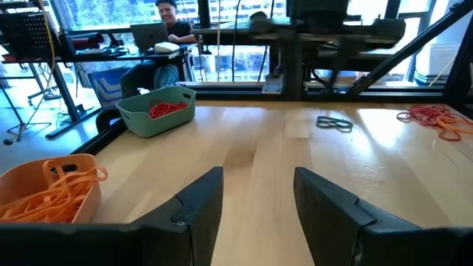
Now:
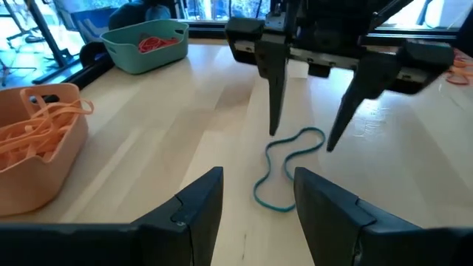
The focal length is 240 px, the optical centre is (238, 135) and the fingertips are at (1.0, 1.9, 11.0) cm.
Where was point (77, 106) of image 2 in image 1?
[92, 175]
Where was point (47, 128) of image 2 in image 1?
[64, 197]
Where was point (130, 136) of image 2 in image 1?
[141, 201]
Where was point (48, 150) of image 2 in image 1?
[62, 220]
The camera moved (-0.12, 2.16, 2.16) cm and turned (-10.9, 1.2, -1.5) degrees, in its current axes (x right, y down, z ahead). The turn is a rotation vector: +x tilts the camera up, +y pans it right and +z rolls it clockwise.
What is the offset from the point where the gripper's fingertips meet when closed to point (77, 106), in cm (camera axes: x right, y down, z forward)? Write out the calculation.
Match in image 1: (92, 175)
Lens distortion: small
With the camera's turn undone = (92, 175) rotated by (10.9, -1.2, 1.5) degrees = (86, 125)
Parallax in y = 125 - 106 = 19 px
Pixels from centre = 125 - 135 = -10 px
Depth = (focal length · move down - pixels from centre · move ahead) / parallax = (240 · 2.16 - (-10) · 2.16) / 19 = (518.4 - (-21.6)) / 19 = 540 / 19 = 28.4 cm
Right of the camera ≈ -19.3 cm
Down from the camera ≈ -3.4 cm
From the fingertips = (right, down, depth) - fingertips = (-19.3, -3.4, 28.4) - (1.0, 1.9, 11.0) = (-20.3, -5.3, 17.4) cm
Between the fingers? no
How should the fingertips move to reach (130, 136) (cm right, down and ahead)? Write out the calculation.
Match in image 1: (141, 201)
Lens distortion: small
With the camera's turn undone = (141, 201) rotated by (10.9, -1.2, 1.5) degrees = (137, 152)
Parallax in y = 152 - 136 = 16 px
Pixels from centre = 152 - 135 = 17 px
Depth = (focal length · move down - pixels from centre · move ahead) / parallax = (240 · 2.16 - 17 · 2.16) / 16 = (518.4 - 36.72) / 16 = 481.68 / 16 = 30.1 cm
Right of the camera ≈ -13.7 cm
Down from the camera ≈ 0.1 cm
From the fingertips = (right, down, depth) - fingertips = (-13.7, 0.1, 30.1) - (1.0, 1.9, 11.0) = (-14.7, -1.8, 19.1) cm
Between the fingers? no
